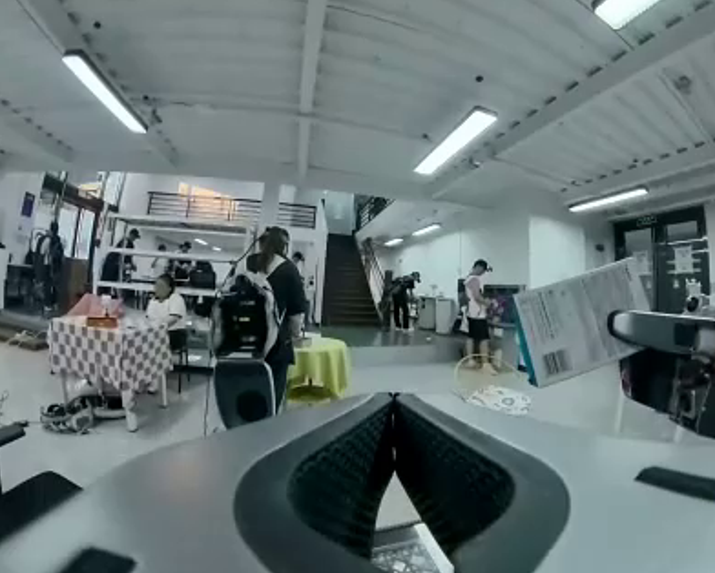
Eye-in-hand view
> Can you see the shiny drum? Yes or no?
no
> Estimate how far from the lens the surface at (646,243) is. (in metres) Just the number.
3.28
